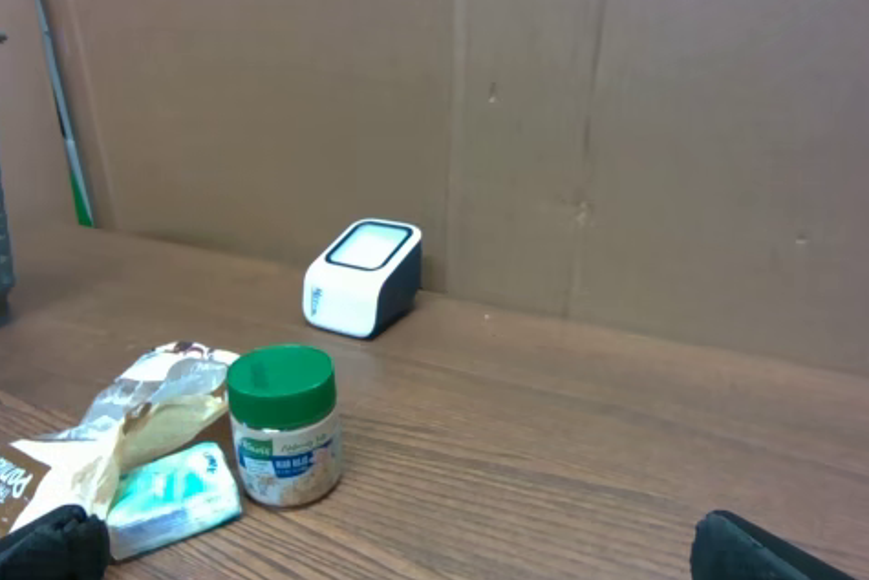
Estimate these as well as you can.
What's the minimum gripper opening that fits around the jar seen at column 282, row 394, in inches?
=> About 2.5in across.
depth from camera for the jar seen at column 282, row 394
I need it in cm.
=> Roughly 34.1cm from the viewpoint.
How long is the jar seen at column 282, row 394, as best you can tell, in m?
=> Around 0.101m, longest side.
